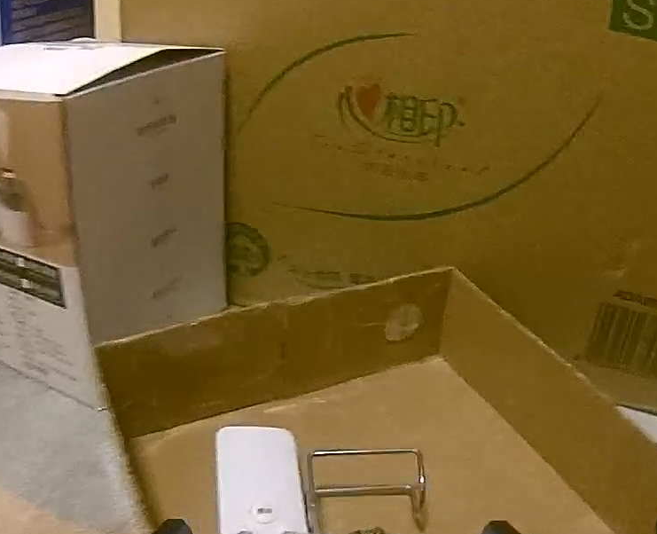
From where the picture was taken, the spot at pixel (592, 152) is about 32.7 centimeters away.
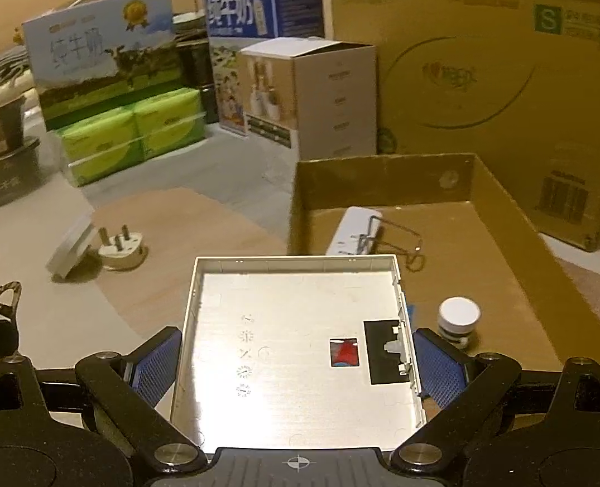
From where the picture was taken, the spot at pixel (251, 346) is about 13.9 centimeters away.
